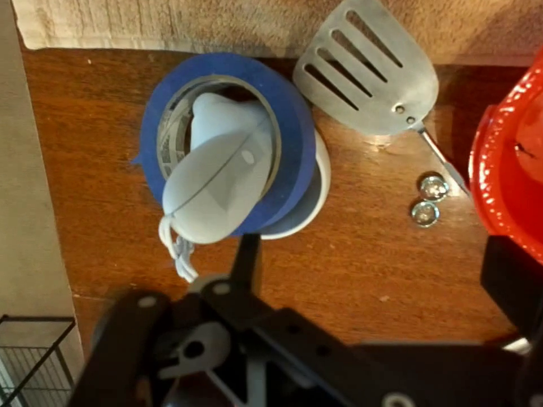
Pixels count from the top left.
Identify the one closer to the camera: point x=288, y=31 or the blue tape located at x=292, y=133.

the blue tape located at x=292, y=133

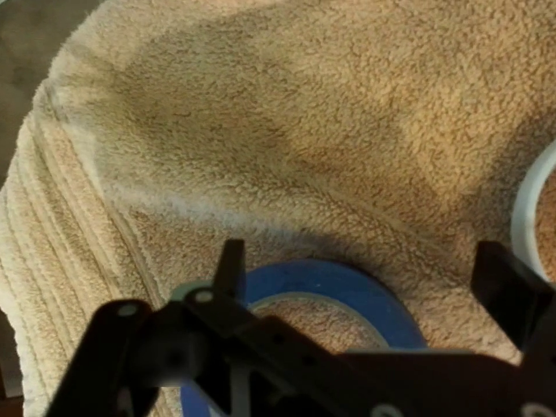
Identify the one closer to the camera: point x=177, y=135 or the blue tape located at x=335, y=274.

the blue tape located at x=335, y=274

